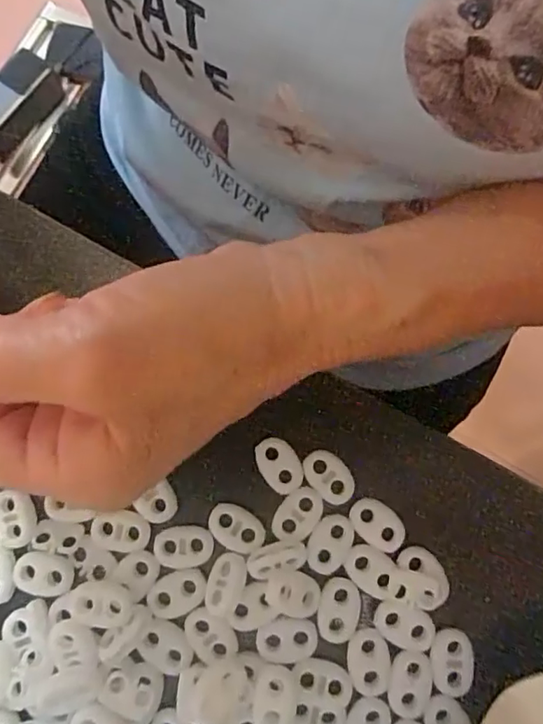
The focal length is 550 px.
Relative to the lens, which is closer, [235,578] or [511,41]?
[511,41]

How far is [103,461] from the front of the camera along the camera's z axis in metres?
0.140

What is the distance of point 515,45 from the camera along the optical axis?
0.447 ft

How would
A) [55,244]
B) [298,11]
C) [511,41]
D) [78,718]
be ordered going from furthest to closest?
[55,244] → [78,718] → [298,11] → [511,41]

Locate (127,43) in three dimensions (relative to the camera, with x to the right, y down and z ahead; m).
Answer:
(-0.060, -0.132, 0.228)

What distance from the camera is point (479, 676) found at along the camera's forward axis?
0.197 meters

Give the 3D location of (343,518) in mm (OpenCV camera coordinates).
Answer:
(28, 60, 211)

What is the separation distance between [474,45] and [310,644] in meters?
0.198

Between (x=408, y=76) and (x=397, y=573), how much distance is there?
0.168 meters

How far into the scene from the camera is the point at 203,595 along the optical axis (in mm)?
206

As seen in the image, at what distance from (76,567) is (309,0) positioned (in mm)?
209

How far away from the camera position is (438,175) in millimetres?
196

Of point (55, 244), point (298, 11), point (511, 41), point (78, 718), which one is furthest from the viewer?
point (55, 244)

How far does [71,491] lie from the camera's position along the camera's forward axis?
0.143 m

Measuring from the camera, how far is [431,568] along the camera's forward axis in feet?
0.676

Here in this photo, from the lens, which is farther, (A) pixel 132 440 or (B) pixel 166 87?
(B) pixel 166 87

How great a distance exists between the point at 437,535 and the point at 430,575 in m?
0.015

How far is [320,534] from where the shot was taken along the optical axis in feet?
0.687

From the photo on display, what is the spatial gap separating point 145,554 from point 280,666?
0.210 ft

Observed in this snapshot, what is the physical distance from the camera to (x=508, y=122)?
155 mm

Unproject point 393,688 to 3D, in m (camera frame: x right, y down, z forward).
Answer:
(0.044, 0.119, 0.200)

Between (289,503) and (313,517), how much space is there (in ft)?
0.035

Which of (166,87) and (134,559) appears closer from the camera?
(134,559)
